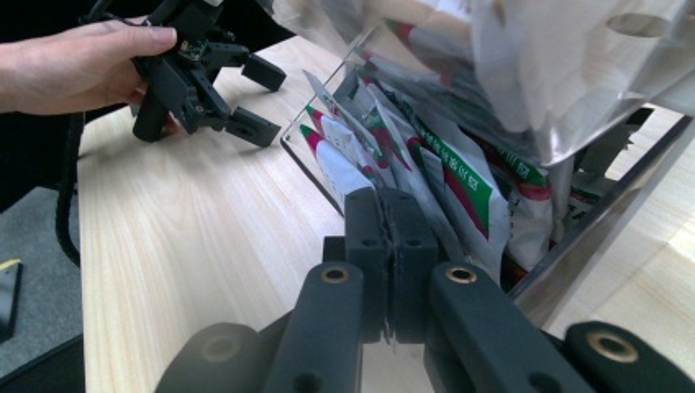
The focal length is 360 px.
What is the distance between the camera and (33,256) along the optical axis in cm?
129.8

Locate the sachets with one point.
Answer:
(426, 154)

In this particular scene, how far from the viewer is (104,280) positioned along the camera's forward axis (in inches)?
9.36

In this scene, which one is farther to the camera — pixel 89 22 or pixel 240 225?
pixel 89 22

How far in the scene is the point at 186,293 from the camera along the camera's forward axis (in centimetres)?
21.8

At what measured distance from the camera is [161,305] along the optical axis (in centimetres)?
21.6

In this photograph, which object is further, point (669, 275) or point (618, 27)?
point (669, 275)

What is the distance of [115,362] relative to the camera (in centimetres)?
19.5

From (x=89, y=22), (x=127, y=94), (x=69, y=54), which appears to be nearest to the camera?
(x=69, y=54)

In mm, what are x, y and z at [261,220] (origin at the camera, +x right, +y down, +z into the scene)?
(-60, 17, 251)

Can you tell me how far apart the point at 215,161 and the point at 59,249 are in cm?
138.0

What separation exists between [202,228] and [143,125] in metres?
0.147

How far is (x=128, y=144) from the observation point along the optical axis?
35.5cm

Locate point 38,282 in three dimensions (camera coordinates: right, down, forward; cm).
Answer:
(-104.9, 29.5, 120.3)

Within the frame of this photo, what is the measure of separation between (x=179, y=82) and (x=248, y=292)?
161 millimetres

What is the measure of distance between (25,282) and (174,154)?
4.399ft

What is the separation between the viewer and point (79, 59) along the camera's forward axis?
0.809ft

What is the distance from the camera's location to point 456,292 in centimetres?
6.5
